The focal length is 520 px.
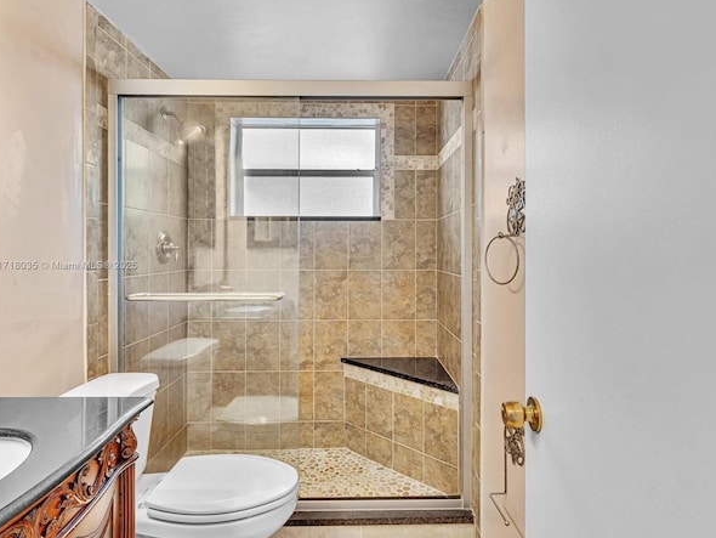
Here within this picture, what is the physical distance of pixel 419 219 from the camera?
3370mm

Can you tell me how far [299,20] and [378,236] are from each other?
4.91 ft

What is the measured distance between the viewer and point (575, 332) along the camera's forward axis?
0.68m

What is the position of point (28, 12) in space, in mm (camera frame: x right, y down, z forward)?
(-1105, -859, 1765)

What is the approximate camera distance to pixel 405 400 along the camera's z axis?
9.74 ft

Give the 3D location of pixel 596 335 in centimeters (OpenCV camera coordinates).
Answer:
(29, 8, 62)

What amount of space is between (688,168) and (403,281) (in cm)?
296

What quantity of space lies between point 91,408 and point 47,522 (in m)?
0.29

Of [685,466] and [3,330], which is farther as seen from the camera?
[3,330]

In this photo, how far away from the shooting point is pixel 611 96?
0.58m

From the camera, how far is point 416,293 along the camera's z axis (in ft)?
11.2

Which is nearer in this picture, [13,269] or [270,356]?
[13,269]

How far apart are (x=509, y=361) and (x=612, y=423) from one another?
43.8 inches

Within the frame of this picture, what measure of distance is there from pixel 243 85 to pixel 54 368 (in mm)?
1367

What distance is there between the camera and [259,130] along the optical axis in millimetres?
2277

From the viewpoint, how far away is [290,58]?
2678mm

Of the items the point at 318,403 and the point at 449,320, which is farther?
the point at 318,403

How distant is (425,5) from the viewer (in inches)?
82.5

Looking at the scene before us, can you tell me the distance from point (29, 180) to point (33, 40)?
0.48 metres

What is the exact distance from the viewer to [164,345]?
2344 millimetres

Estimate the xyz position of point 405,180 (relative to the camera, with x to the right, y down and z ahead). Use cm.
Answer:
(31, -58, 338)

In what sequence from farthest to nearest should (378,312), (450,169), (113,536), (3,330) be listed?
(378,312), (450,169), (3,330), (113,536)

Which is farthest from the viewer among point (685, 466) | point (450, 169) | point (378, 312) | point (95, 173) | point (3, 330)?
point (378, 312)
